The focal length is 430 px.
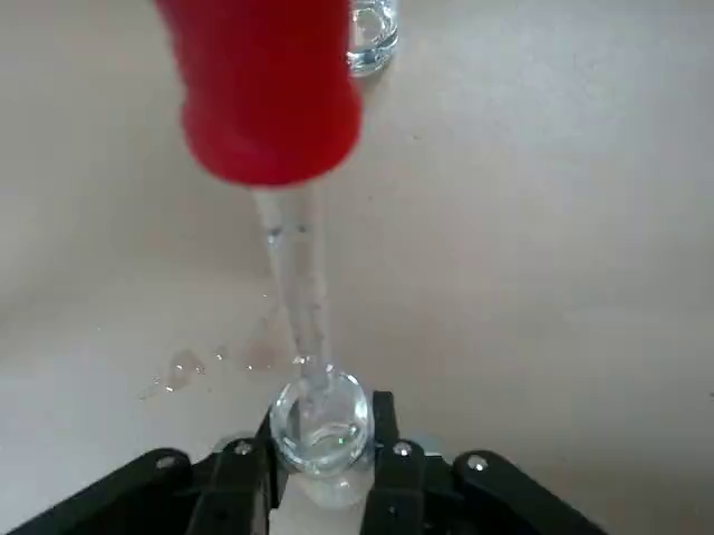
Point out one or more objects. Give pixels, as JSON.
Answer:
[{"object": "glass pipette", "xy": [297, 284]}]

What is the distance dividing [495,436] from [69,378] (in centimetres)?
30.1

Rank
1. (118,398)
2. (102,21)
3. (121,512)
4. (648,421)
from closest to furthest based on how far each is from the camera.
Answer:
1. (121,512)
2. (648,421)
3. (118,398)
4. (102,21)

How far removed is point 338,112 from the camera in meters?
0.065

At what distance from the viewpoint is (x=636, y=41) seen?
12.47 inches

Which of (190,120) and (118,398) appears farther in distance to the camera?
(118,398)

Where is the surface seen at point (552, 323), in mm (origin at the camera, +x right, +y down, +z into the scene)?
(129, 33, 286)

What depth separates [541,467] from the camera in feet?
0.888

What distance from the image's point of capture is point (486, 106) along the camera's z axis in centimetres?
31.9

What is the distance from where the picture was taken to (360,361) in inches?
11.56

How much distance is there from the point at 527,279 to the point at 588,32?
0.196m

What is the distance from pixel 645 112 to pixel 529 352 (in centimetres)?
19.3

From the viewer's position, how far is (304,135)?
63mm

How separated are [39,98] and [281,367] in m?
0.306

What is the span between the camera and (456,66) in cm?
32.7

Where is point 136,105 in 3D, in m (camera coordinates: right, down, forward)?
(-0.180, -0.137, 0.348)

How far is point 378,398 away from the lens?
0.467ft
